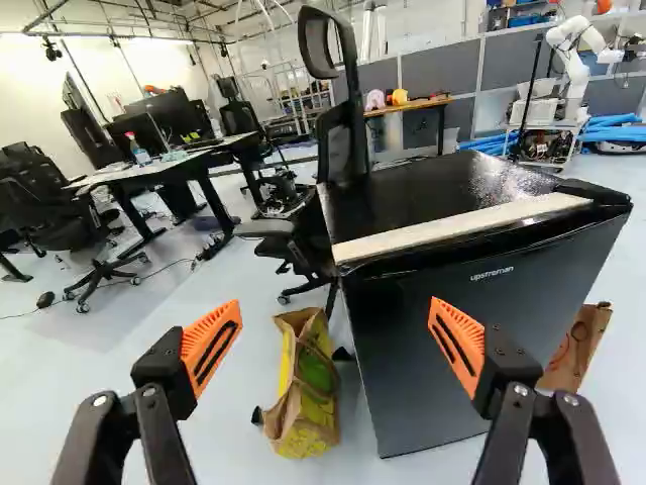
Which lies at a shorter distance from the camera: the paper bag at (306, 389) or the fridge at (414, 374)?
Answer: The fridge.
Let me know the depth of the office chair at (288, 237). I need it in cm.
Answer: 86.6 cm.
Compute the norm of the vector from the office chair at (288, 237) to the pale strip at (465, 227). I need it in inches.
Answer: 24.3 in.
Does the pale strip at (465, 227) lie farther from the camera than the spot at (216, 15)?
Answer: No.
